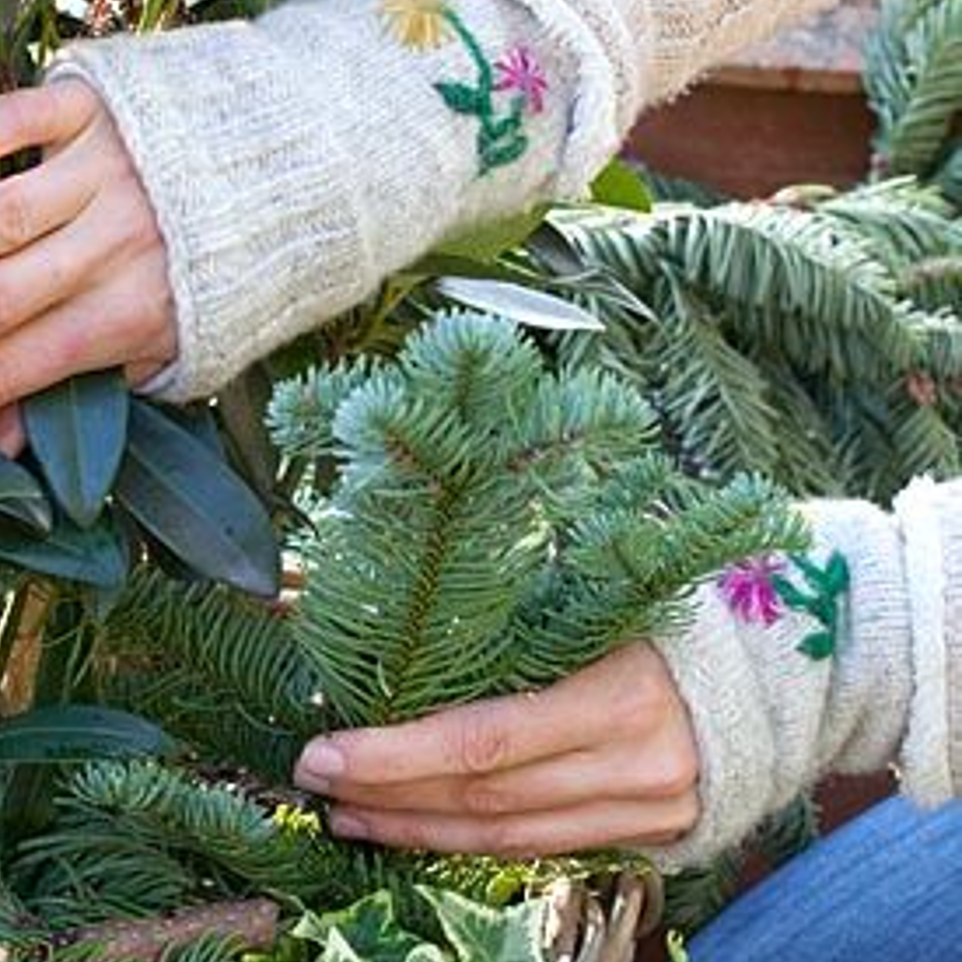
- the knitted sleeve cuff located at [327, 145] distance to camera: 4.7 ft
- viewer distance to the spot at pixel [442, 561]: 4.6 ft
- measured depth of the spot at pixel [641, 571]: 4.6 ft
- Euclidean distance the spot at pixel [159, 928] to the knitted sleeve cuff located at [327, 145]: 0.7 ft
